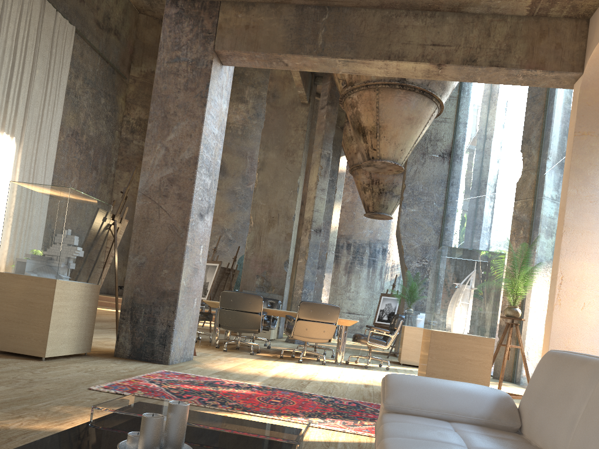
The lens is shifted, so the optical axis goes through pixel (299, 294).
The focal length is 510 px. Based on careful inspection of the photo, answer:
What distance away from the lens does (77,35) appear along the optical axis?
16758mm

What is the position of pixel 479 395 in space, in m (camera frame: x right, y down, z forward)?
(0.77, 0.43, 2.20)

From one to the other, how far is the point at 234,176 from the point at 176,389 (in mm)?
16373

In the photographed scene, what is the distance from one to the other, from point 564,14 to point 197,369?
495 cm

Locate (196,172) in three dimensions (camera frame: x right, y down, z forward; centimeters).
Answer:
(-107, -127, 535)

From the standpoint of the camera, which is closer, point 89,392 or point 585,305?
point 89,392

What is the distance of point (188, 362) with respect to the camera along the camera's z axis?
5681mm

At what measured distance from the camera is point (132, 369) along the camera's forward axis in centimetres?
471

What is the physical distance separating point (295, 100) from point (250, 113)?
7679mm

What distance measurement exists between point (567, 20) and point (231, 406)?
4.74 meters

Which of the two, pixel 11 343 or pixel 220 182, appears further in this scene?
pixel 220 182

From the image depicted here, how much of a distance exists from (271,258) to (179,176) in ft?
22.8

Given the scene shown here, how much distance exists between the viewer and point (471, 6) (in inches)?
194

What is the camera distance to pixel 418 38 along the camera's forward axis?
509cm

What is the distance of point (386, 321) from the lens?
14.2 meters

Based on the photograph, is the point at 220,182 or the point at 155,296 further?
the point at 220,182

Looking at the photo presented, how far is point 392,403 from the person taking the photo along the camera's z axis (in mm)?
2155

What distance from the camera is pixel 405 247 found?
11.4 meters

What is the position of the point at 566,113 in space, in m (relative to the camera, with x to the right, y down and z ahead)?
(11.55, -7.80, 22.23)

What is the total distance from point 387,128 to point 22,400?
793 cm

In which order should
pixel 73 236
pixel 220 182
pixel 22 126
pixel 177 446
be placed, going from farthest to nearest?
pixel 73 236 > pixel 220 182 > pixel 22 126 > pixel 177 446

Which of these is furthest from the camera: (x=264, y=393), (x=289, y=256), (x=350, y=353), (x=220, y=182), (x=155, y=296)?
(x=220, y=182)

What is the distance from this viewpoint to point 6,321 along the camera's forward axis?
455 centimetres
